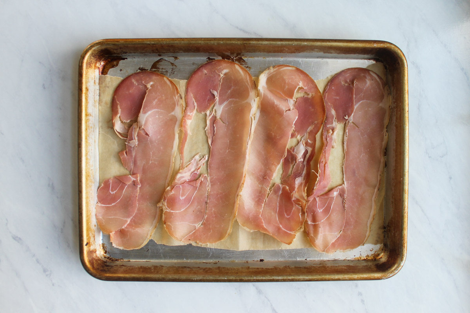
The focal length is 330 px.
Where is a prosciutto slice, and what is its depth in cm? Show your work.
Location: (359, 164)
Edges: (333, 251), (364, 69)
Size in pixels = √((364 − 333)² + (251 − 69)²) = 185 px
Actual size ≈ 18.8 cm
Distance from the camera = focal length × actual size ÷ size in pixels = 330 × 18.8 ÷ 185 = 33.5 cm
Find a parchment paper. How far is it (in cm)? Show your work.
Location: (201, 145)
Edges: (98, 138), (382, 218)
Size in pixels = √((382 − 98)² + (218 − 138)²) = 295 px
Actual size ≈ 30.2 cm
Distance from the camera = focal length × actual size ÷ size in pixels = 330 × 30.2 ÷ 295 = 33.8 cm
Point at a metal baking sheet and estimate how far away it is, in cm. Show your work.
Location: (225, 259)
Edges: (79, 155), (405, 167)
Size in pixels = √((405 − 79)² + (167 − 155)²) = 326 px
Actual size ≈ 32.9 cm
Distance from the camera = focal length × actual size ÷ size in pixels = 330 × 32.9 ÷ 326 = 33.3 cm
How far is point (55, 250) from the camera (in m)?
0.348
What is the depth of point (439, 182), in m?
0.348
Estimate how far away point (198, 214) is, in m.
0.335
